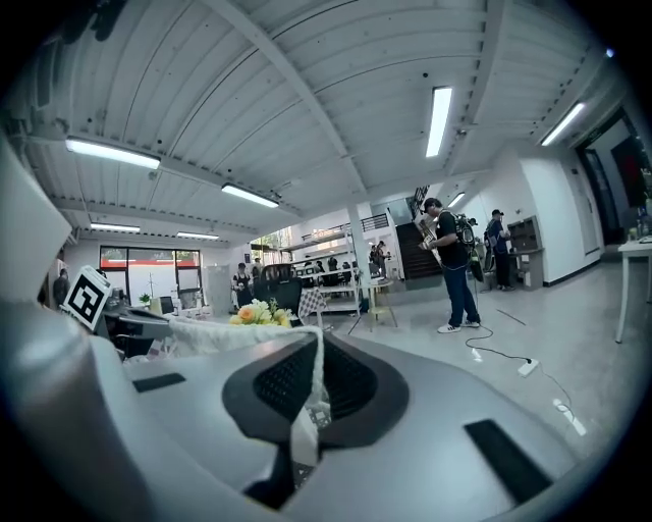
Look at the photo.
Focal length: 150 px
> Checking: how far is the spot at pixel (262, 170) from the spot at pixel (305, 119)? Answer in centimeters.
It's about 118.2 cm.
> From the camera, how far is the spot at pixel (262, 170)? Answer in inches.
Depth: 92.4 in.
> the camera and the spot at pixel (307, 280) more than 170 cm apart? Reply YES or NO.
YES
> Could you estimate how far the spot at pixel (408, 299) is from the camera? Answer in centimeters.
That's 326.9 cm.
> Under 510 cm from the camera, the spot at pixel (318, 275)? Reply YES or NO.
YES
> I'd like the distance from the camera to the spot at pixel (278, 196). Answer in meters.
2.707 m from the camera.
